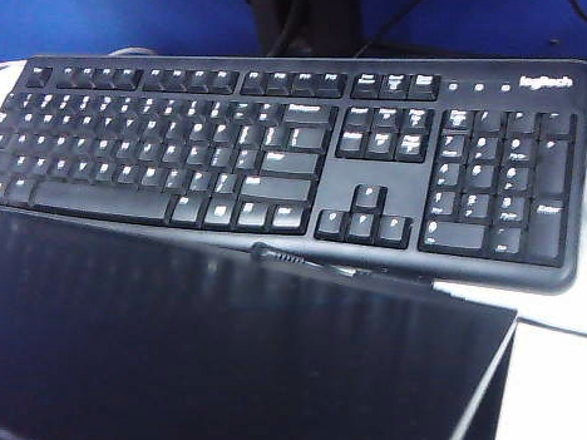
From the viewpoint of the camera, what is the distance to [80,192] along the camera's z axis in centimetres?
41.6

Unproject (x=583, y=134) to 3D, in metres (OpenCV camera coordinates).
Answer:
(0.167, -0.049, 0.320)

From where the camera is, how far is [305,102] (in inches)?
15.40

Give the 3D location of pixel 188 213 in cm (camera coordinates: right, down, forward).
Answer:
(-6.8, -0.4, 37.9)

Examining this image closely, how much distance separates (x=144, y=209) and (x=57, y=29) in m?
0.353

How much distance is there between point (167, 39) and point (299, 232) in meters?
0.330

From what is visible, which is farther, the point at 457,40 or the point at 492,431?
the point at 457,40

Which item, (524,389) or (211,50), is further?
(211,50)

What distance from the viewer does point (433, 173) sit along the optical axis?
1.105 feet

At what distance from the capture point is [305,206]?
14.06 inches

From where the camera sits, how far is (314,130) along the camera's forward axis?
377 millimetres

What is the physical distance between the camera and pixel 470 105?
1.151 ft

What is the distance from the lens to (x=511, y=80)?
1.148 feet

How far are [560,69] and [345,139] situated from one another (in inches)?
5.44

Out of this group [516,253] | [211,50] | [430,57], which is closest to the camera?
[516,253]

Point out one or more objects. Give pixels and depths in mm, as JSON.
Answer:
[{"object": "separate black keyboard", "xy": [291, 159], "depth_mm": 372}]

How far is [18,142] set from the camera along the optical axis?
0.460 meters

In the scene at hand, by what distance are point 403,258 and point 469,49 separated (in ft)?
0.817
